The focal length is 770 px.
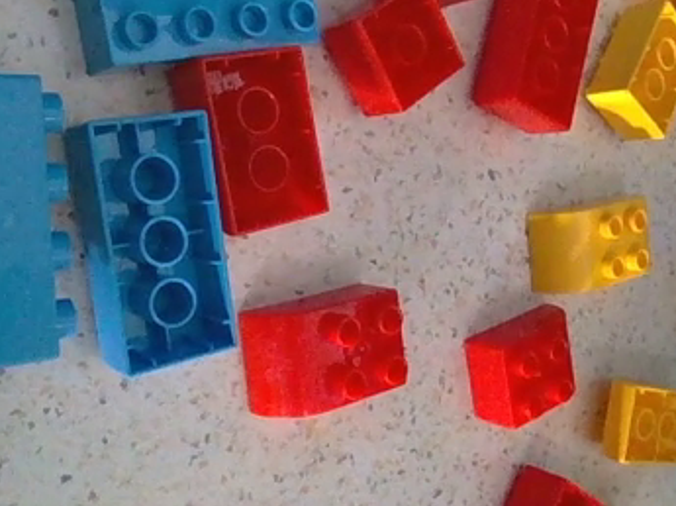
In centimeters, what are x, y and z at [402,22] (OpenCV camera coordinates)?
(2.0, -7.1, 23.2)

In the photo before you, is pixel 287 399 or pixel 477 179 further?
pixel 477 179

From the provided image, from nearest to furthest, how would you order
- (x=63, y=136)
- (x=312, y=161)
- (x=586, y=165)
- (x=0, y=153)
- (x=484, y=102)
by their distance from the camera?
(x=0, y=153) < (x=63, y=136) < (x=312, y=161) < (x=484, y=102) < (x=586, y=165)

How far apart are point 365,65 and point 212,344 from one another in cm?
9.5

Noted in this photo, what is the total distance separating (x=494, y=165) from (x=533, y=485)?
12.3 centimetres

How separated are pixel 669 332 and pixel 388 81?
215 mm

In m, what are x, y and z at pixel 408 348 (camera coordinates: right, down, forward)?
(0.025, 0.033, 0.271)

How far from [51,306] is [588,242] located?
204 mm

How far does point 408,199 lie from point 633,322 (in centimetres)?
14.4

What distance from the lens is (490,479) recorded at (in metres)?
0.299

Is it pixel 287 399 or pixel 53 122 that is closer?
pixel 53 122

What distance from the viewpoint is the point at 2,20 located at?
18.7 centimetres

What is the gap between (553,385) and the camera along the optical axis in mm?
284

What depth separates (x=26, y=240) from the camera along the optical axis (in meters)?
0.164

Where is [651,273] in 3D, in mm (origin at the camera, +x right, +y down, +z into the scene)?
(143, 9, 353)

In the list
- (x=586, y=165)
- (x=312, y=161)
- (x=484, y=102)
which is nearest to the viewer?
(x=312, y=161)

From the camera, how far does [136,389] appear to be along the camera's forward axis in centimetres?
21.4

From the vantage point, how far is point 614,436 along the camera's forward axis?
0.318 meters

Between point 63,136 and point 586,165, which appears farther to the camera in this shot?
point 586,165

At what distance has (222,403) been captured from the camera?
0.230 m

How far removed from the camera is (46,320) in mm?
168

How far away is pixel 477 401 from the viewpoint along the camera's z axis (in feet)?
0.947
